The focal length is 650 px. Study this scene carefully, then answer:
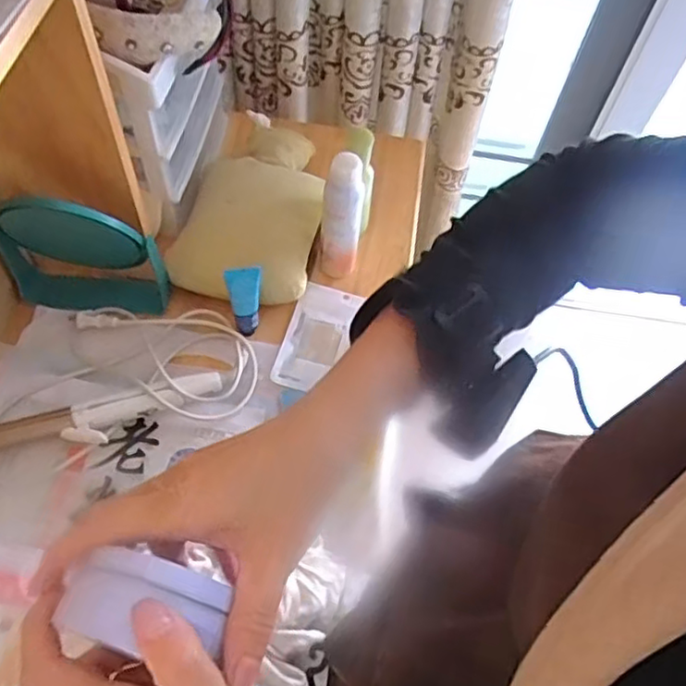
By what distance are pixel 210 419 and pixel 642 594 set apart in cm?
54.9

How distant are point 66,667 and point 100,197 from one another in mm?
511

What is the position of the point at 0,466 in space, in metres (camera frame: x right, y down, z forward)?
(-0.337, 0.121, 0.636)

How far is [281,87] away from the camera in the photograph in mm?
992

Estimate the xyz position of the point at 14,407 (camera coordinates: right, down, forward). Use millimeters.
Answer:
(-345, 67, 679)

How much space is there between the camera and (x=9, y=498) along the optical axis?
2.036 feet

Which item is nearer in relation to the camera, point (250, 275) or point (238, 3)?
point (250, 275)

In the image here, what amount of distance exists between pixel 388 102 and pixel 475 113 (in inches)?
5.68

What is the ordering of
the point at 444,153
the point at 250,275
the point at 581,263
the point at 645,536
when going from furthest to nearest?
1. the point at 444,153
2. the point at 250,275
3. the point at 581,263
4. the point at 645,536

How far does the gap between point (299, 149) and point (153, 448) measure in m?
0.41

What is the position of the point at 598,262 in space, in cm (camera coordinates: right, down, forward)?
(14.6, -4.6, 37.0)

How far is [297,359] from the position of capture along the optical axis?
28.50 inches

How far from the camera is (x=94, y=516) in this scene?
0.28 m

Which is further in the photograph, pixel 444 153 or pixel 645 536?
pixel 444 153

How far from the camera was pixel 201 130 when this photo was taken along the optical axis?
2.655 ft

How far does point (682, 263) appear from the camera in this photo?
0.33 meters

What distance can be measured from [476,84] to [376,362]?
2.725ft

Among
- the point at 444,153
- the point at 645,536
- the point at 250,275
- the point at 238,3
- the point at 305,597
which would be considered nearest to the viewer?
the point at 645,536

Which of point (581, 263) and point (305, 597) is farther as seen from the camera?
point (305, 597)

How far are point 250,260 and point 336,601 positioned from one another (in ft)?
1.25

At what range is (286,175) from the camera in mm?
799

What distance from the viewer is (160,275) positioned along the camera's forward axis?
0.72 metres

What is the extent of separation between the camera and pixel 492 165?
1.39m
